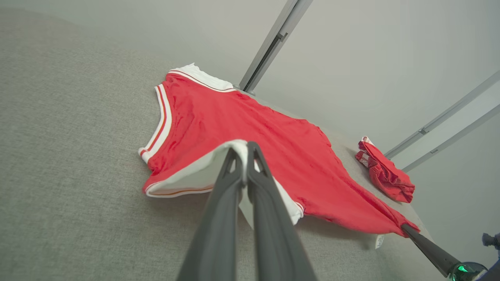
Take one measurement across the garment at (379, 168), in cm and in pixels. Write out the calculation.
Real size ≈ 18.3 cm
Edges: (360, 150), (411, 199)
Size in pixels = √((411 − 360)² + (199 − 150)²) = 71 px
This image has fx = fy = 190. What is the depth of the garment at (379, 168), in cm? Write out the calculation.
Depth = focal length × real size ÷ size in pixels = 190 × 18.3 ÷ 71 = 49.0 cm
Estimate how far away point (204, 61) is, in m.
0.725
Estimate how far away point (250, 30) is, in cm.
67.2
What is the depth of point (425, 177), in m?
1.061
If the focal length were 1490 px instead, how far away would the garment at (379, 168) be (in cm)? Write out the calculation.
Depth = focal length × real size ÷ size in pixels = 1490 × 18.3 ÷ 71 = 384.0 cm
